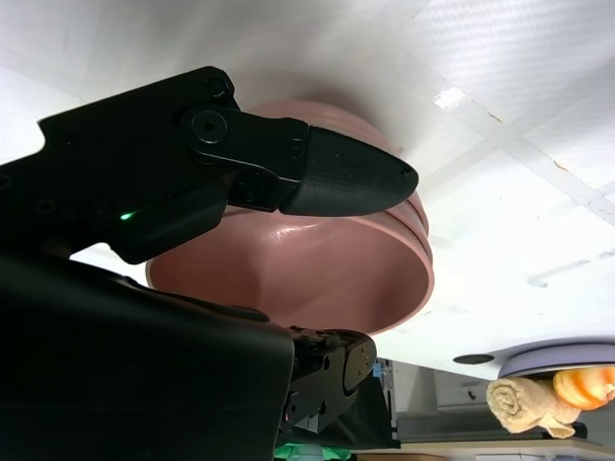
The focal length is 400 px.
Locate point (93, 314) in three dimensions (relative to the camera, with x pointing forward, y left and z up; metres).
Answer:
(0.060, 0.032, -0.013)

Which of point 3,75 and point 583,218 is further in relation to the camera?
point 583,218

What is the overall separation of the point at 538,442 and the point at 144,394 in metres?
1.53

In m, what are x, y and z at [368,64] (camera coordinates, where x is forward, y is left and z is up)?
(0.188, -0.029, 0.078)

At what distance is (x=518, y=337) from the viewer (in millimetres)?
477

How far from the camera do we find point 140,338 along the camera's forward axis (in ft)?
0.21

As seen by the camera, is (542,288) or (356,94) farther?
(542,288)

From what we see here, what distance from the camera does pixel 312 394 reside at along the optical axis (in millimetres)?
113

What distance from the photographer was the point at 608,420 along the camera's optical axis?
1.31m

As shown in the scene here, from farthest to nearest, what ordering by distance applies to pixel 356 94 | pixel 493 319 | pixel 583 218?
pixel 493 319
pixel 583 218
pixel 356 94

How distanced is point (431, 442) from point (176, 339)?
1.69m

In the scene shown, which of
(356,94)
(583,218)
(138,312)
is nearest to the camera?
(138,312)

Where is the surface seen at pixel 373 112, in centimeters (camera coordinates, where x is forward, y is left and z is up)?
(21.4, -3.5, 6.3)

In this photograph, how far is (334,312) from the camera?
8.92 inches

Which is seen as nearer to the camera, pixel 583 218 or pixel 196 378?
pixel 196 378

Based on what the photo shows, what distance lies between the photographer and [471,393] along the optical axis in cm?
152.9

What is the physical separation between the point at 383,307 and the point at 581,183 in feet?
0.51

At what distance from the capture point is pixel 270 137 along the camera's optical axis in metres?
0.09

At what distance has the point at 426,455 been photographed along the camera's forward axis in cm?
165.7

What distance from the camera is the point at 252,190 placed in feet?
0.32

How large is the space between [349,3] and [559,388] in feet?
1.78

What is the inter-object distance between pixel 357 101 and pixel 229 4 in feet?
0.26
